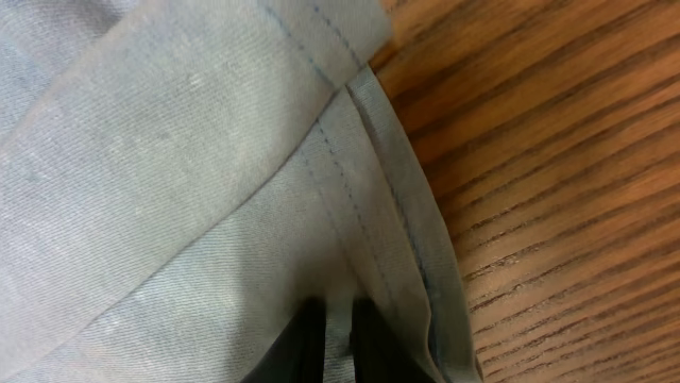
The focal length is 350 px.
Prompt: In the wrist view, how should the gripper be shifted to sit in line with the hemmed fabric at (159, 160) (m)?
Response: left 0.042m / up 0.044m

